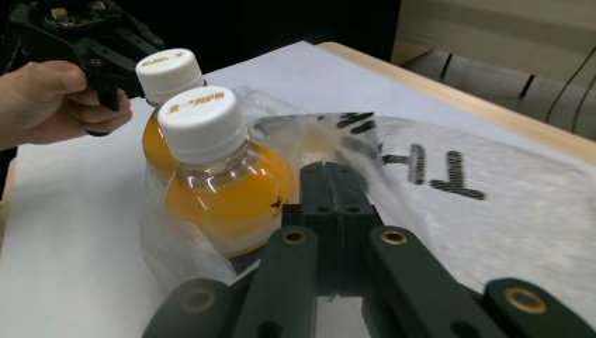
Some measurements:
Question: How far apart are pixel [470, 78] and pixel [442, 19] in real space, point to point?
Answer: Best guess: 0.598 m.

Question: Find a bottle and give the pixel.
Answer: [225, 190]

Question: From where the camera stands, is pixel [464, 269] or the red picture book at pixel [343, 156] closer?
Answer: I can't tell, because I don't see any red picture book.

